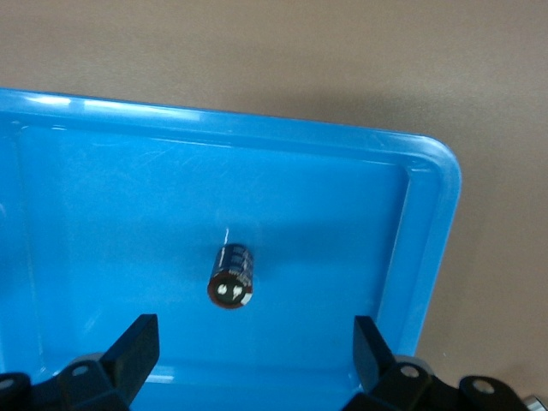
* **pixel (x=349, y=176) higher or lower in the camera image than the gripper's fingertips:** Higher.
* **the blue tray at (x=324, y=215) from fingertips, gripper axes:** Right by 0.05 meters; up by 0.05 meters; forward by 0.10 meters.
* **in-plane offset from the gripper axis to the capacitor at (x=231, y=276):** Left by 0.02 meters; up by 0.01 meters.
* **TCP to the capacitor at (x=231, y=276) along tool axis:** 0.06 meters.
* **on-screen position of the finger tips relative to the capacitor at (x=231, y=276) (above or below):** Below.
